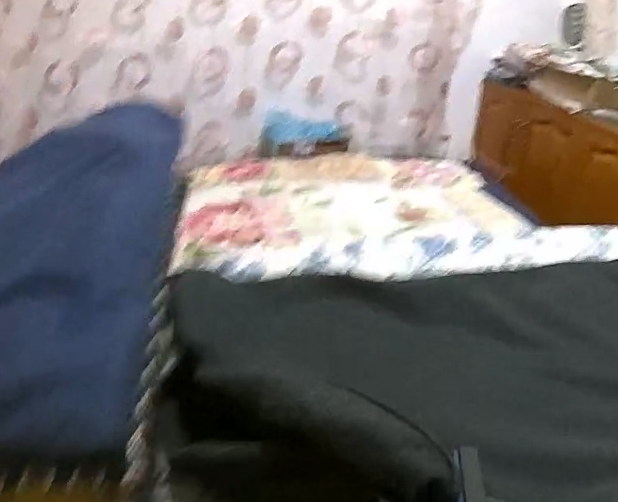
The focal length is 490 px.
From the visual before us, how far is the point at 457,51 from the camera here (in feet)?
6.99

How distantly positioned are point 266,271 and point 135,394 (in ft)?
0.72

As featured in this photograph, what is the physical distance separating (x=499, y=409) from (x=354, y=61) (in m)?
2.07

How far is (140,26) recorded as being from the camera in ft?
5.97

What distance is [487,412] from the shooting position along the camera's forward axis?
24.9 centimetres

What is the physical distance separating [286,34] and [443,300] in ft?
6.31

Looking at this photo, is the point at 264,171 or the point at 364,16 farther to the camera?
the point at 364,16

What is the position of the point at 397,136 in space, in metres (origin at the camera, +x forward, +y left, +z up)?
(2.275, -0.398, 0.550)

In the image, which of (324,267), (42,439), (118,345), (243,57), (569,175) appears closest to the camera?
(42,439)

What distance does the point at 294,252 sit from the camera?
0.43m

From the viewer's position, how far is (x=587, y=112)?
1613mm

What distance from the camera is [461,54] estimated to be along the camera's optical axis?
2.17m

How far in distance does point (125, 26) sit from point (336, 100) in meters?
1.01

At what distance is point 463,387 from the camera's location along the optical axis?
26.8 centimetres

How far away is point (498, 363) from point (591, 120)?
1668 millimetres

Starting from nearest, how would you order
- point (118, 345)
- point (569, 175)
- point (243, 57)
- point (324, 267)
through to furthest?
point (118, 345) < point (324, 267) < point (569, 175) < point (243, 57)

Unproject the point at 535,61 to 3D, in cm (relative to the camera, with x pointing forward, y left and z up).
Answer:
(183.1, -89.8, 84.9)

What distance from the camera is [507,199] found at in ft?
4.56

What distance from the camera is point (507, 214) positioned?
128.6 cm

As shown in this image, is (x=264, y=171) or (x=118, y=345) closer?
(x=118, y=345)

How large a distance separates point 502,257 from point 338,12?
1.88 metres

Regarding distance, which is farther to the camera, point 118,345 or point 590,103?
point 590,103

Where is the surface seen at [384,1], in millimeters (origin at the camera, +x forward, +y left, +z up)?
(1973, -264, 1119)
